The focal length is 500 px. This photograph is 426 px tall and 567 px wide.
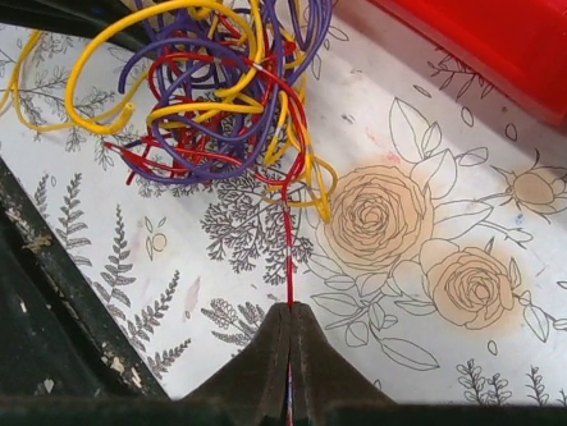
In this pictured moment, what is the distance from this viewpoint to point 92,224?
0.744 feet

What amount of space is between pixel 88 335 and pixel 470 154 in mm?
181

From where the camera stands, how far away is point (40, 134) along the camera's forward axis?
0.815ft

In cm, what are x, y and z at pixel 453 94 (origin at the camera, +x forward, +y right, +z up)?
(17.8, 6.0, 4.2)

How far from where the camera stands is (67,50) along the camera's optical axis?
25.1 cm

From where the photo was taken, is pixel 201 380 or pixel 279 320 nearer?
pixel 279 320

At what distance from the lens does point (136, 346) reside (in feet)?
0.679

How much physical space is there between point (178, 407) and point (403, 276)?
0.485 feet

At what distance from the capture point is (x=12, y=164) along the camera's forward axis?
0.826 feet

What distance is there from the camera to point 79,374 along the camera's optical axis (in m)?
0.222

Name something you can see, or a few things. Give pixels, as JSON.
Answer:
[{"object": "thin red wire", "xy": [289, 247]}]

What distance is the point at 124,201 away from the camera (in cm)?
22.2

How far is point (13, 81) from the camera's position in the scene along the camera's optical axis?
0.261 meters

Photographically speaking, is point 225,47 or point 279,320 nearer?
point 279,320

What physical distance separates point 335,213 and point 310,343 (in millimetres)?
85

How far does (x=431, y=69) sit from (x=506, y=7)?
4.7cm

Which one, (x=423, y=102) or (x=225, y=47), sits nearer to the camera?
(x=225, y=47)

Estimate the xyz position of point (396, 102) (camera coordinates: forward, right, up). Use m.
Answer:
(0.186, 0.041, 0.040)
